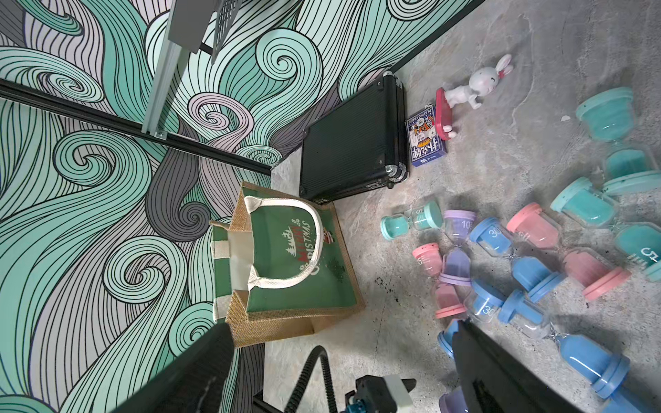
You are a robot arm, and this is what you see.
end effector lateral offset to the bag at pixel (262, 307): Left 4.5 in.
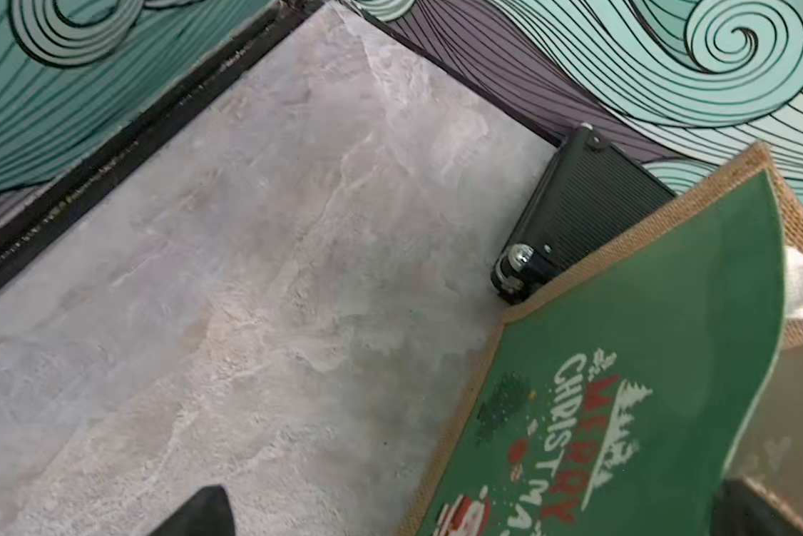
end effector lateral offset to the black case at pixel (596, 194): Right 4.8 in.
